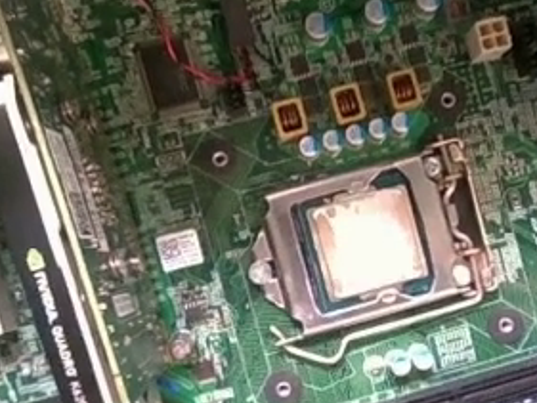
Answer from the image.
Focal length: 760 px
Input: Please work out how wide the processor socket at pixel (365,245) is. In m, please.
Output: 0.047 m.
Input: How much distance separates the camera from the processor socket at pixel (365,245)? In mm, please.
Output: 236 mm.
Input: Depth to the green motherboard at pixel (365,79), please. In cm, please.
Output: 24.0 cm.
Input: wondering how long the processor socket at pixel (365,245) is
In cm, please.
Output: 7.5 cm.
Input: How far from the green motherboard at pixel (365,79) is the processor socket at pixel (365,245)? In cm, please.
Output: 5.3 cm.
